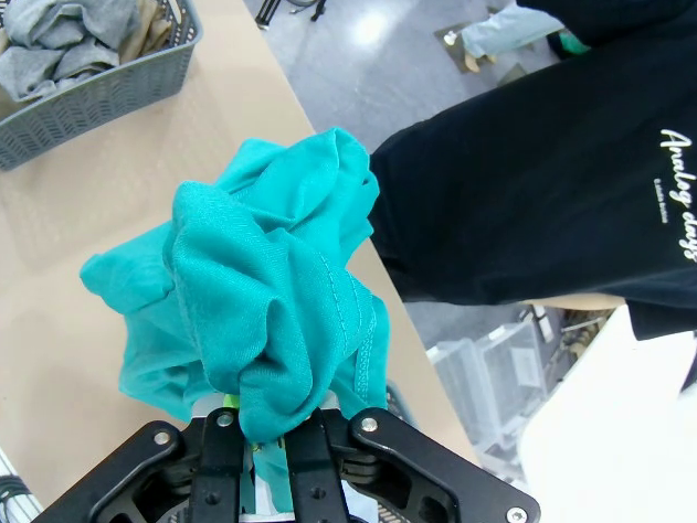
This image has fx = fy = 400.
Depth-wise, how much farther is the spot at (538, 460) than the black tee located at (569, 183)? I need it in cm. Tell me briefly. Looks like 32.1 centimetres.
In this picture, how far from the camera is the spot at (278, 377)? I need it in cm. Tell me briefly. Roughly 9.6 centimetres from the viewpoint.
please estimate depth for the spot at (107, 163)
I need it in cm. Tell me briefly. Roughly 42.6 centimetres.
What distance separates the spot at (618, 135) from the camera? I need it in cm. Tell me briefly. Approximately 32.0 centimetres.
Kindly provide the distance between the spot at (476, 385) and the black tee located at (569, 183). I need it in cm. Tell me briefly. About 141.9 centimetres apart.
